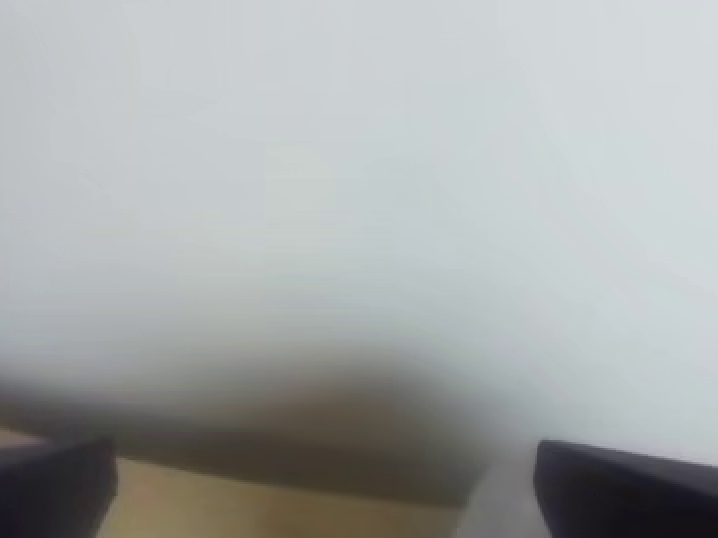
Question: distance camera the point at (541, 242)
Answer: 20.0 inches.

Question: What distance is the point at (413, 303) from the camera at?
Answer: 21.4 inches.

Question: With the point at (226, 509) as zero, what's the depth of the point at (84, 337)?
Answer: 4.6 inches.

Question: Tell me by how much the point at (156, 367) is farther from the camera than the point at (240, 537).
Answer: 5.9 inches.

Question: Estimate the distance from the camera to the point at (545, 150).
Answer: 18.4 inches.

Question: How far is it from the point at (84, 337) over to the point at (156, 367)?
Answer: 2.8 inches.

